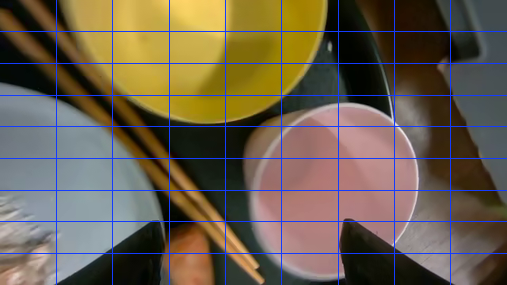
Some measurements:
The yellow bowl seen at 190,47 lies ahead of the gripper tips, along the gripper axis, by 10 cm.
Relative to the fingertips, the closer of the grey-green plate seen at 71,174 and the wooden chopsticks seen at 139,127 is the wooden chopsticks.
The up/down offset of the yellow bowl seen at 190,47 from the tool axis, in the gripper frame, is 5 cm up.
